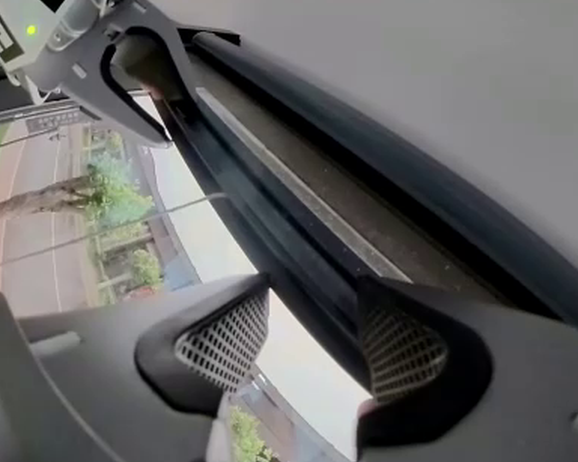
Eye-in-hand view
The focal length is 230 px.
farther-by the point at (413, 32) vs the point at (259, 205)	3 centimeters
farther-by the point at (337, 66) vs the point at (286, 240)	12 centimeters
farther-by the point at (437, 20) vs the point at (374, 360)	4 centimeters
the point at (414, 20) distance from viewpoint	14 centimeters
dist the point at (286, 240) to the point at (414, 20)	25 centimeters
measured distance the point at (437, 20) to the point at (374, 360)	28 centimeters
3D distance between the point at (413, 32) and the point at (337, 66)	11 centimeters
